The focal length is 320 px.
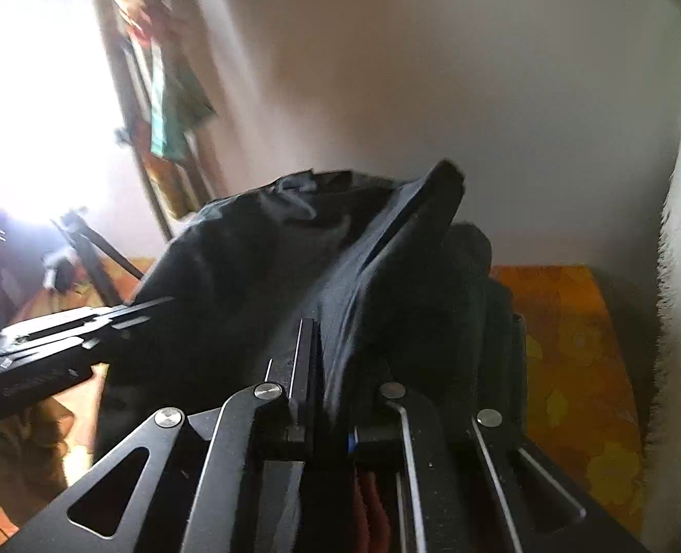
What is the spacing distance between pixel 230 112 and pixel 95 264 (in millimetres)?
269

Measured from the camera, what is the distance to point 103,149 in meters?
0.340

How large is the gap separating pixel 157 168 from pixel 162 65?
0.134 metres

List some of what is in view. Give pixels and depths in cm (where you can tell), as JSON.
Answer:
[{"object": "black pants", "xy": [269, 253]}, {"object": "bright window", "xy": [27, 98]}, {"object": "hanging cloths", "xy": [166, 93], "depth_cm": 20.9}]

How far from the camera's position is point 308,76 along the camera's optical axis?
0.268m

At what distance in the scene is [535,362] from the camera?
27.1 cm

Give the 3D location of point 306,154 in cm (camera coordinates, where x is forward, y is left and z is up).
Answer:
(33.0, 3.7, 13.4)

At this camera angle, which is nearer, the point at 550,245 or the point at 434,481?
the point at 434,481

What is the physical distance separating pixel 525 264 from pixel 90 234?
1.931 feet

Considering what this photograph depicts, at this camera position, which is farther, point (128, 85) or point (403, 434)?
point (128, 85)

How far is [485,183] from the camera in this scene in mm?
306

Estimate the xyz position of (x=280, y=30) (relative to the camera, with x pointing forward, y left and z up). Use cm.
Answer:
(23.7, 5.6, 23.9)

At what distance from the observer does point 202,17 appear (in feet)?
0.775

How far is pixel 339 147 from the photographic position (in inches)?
12.42

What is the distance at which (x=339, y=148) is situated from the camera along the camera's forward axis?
316mm

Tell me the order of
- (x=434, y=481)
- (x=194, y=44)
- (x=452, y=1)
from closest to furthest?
1. (x=434, y=481)
2. (x=452, y=1)
3. (x=194, y=44)

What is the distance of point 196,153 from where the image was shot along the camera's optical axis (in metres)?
0.345

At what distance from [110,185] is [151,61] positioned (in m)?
0.278
